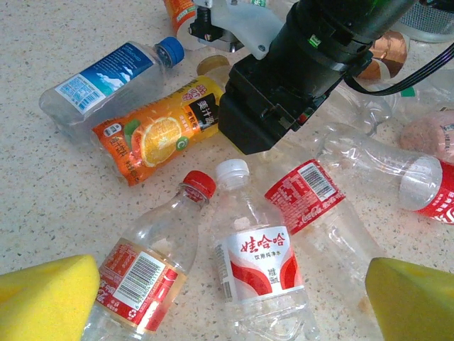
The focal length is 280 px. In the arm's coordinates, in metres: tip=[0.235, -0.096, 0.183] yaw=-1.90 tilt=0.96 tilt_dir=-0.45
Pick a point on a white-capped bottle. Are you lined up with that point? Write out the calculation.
White-capped bottle: pixel (255, 263)
Going straight down, the gripper lands at: (200, 296)
Error right in the picture ≈ 0.036 m
Error up in the picture ≈ 0.020 m
Picture right, in the arm's axes = (cos(yaw), sin(yaw)) = (cos(-1.90), sin(-1.90)) = (-0.323, -0.946)
Picture up, in the arm's axes = (-sin(yaw), cos(yaw)) = (0.946, -0.323)
Move = error right × picture right + error up × picture up = 0.036 × (-0.323, -0.946) + 0.020 × (0.946, -0.323) = (0.007, -0.041) m
Goal = tip + move = (0.235, -0.096) + (0.007, -0.041) = (0.242, -0.137) m
Distance to move = √(0.007² + (-0.041)²) = 0.042 m
Lined up (within 0.02 m)? 0.042 ≥ 0.02, so no
